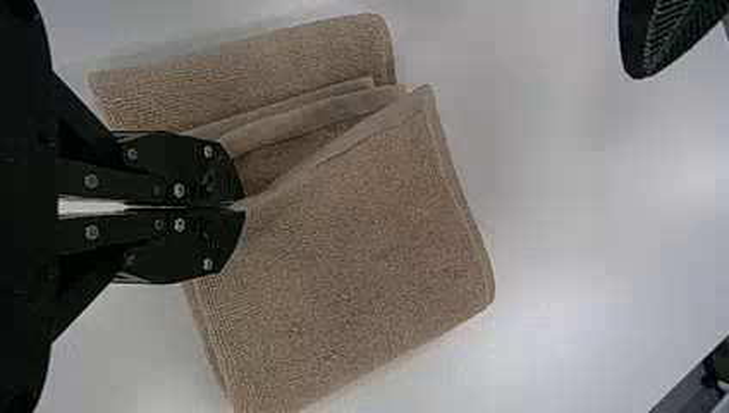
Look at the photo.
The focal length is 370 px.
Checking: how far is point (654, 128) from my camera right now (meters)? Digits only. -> 0.364
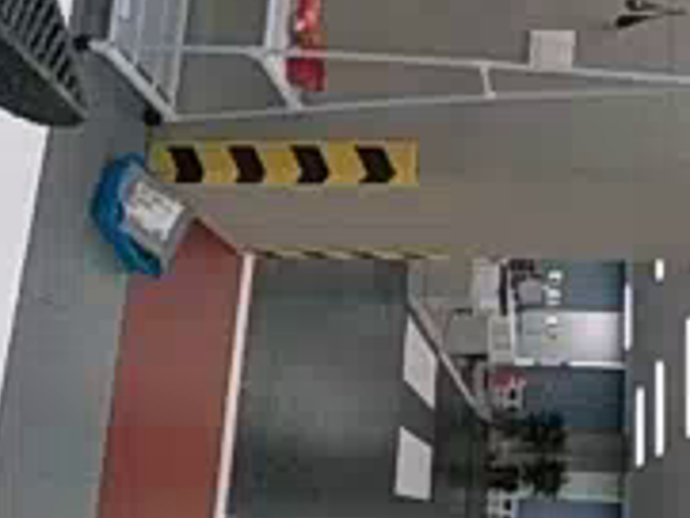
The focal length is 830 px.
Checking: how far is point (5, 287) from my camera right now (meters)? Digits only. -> 0.608
